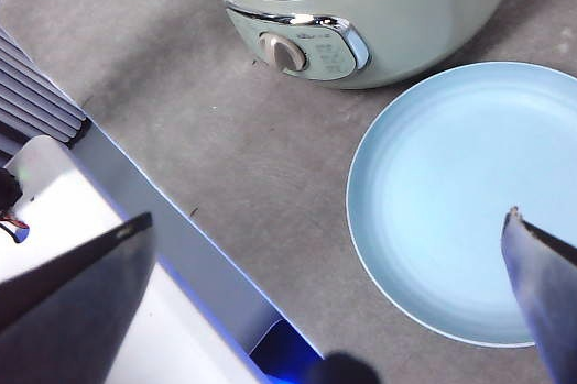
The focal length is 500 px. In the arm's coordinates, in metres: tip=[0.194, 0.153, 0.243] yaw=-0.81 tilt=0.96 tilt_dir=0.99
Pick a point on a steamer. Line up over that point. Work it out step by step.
Steamer: pixel (433, 0)
Spot straight below the gripper: (436, 352)
Error right in the image ≈ 0.030 m
Error up in the image ≈ 0.206 m
Image right, in the arm's axes = (cos(yaw), sin(yaw)) = (cos(-0.81), sin(-0.81)) = (0.689, -0.724)
Image up, in the arm's axes = (-sin(yaw), cos(yaw)) = (0.724, 0.689)
Move = error right × image right + error up × image up = 0.030 × (0.689, -0.724) + 0.206 × (0.724, 0.689) = (0.170, 0.120) m
New position = tip + move = (0.194, 0.153) + (0.170, 0.120) = (0.364, 0.273) m
Distance to move = √(0.170² + 0.120²) = 0.208 m
Lined up before the move (within 0.02 m)? 0.208 ≥ 0.02, so no
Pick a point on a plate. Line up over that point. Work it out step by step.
Plate: pixel (499, 154)
Spot straight below the gripper: (436, 352)
Error right in the image ≈ 0.060 m
Error up in the image ≈ 0.129 m
Image right, in the arm's axes = (cos(yaw), sin(yaw)) = (cos(-0.81), sin(-0.81)) = (0.689, -0.724)
Image up, in the arm's axes = (-sin(yaw), cos(yaw)) = (0.724, 0.689)
Move = error right × image right + error up × image up = 0.060 × (0.689, -0.724) + 0.129 × (0.724, 0.689) = (0.135, 0.045) m
New position = tip + move = (0.194, 0.153) + (0.135, 0.045) = (0.329, 0.198) m
Distance to move = √(0.135² + 0.045²) = 0.142 m
Lined up before the move (within 0.02 m)? 0.142 ≥ 0.02, so no
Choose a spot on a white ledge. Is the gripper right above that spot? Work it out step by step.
White ledge: pixel (104, 199)
Spot straight below the gripper: (436, 352)
Error right in the image ≈ -0.309 m
Error up in the image ≈ 0.149 m
Image right, in the arm's axes = (cos(yaw), sin(yaw)) = (cos(-0.81), sin(-0.81)) = (0.689, -0.724)
Image up, in the arm's axes = (-sin(yaw), cos(yaw)) = (0.724, 0.689)
Move = error right × image right + error up × image up = -0.309 × (0.689, -0.724) + 0.149 × (0.724, 0.689) = (-0.105, 0.326) m
New position = tip + move = (0.194, 0.153) + (-0.105, 0.326) = (0.089, 0.479) m
Distance to move = √((-0.105)² + 0.326²) = 0.342 m
Lined up (within 0.02 m)? 0.342 ≥ 0.02, so no
